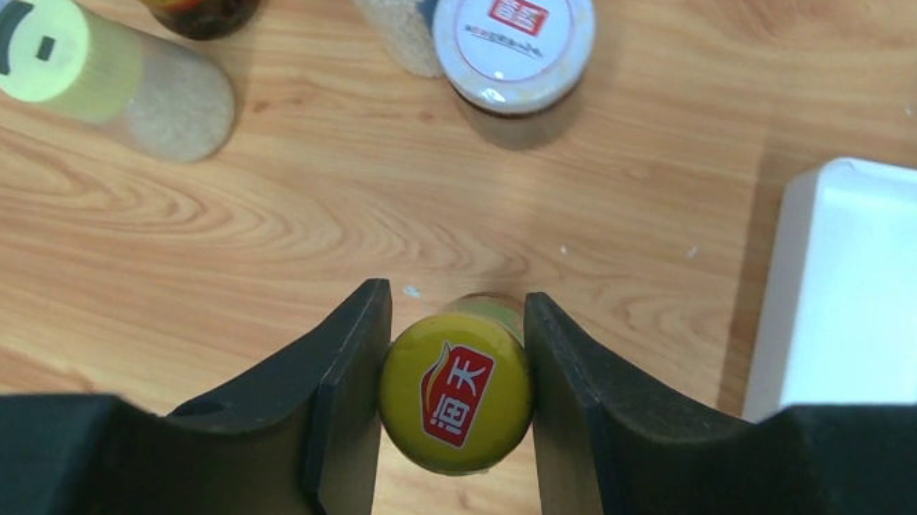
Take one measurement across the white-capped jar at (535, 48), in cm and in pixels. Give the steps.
Physical size: about 5.8 cm
Edge pixels: (437, 48), (591, 48)
Size in the image = 591 - 437 = 154 px
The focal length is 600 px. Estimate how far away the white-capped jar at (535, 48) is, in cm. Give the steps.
Distance = focal length * physical size / size in the image = 600 * 5.8 / 154 = 22.6 cm
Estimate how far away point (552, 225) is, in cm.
31.0
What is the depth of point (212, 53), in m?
0.343
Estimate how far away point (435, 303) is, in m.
0.316
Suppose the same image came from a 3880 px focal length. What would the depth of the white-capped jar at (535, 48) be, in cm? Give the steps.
Distance = focal length * physical size / size in the image = 3880 * 5.8 / 154 = 146.1 cm
